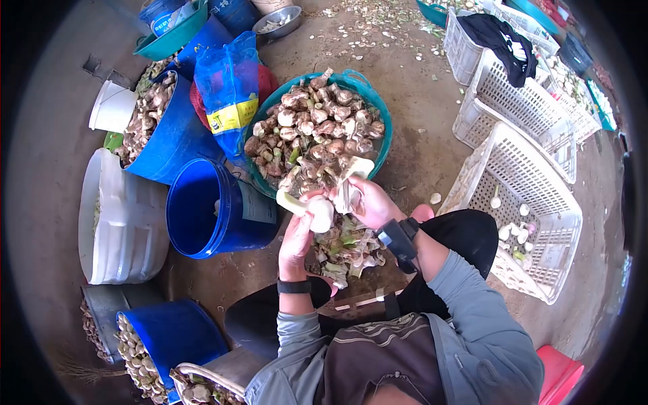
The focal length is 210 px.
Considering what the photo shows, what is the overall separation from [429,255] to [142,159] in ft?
3.262

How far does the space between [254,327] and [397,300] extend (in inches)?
13.27

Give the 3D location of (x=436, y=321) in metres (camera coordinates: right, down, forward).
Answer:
(0.155, 0.155, 0.212)

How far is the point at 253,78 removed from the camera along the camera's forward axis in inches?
27.94

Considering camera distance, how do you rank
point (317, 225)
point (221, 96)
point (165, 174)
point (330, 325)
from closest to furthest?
point (317, 225)
point (330, 325)
point (221, 96)
point (165, 174)

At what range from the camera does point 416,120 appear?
780 millimetres

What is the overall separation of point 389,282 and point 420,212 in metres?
0.284

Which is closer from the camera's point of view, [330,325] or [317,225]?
[317,225]

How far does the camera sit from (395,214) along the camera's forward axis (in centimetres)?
33.7

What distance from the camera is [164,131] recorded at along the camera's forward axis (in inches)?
23.63

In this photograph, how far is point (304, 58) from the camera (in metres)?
0.986

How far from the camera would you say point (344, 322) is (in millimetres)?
540

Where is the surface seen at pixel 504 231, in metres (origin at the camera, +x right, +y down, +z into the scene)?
(0.730, 0.105, 0.575)

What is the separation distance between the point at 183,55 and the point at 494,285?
1.810 metres

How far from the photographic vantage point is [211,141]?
851 millimetres

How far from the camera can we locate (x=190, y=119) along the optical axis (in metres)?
0.688

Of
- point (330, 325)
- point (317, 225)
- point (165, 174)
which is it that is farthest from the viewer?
point (165, 174)

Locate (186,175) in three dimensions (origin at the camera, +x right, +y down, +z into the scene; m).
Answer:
(-0.475, -0.106, 0.619)

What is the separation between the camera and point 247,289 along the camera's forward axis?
0.855 m

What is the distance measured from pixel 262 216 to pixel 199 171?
28.7cm

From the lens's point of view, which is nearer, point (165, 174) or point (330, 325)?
point (330, 325)

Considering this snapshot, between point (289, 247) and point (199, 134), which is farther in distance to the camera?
point (199, 134)

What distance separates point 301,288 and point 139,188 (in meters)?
1.003
